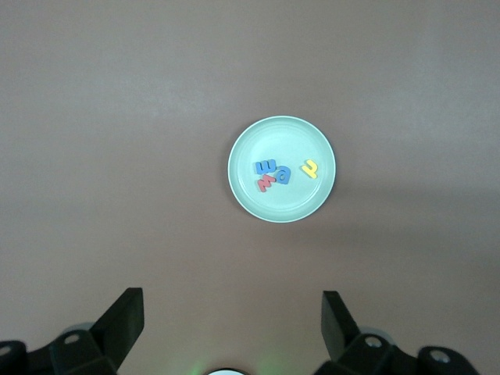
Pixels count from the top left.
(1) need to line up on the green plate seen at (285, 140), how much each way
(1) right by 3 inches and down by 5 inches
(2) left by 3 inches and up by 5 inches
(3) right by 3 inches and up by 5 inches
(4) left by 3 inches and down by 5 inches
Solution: (3)
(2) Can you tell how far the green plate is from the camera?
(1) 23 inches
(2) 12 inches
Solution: (1)
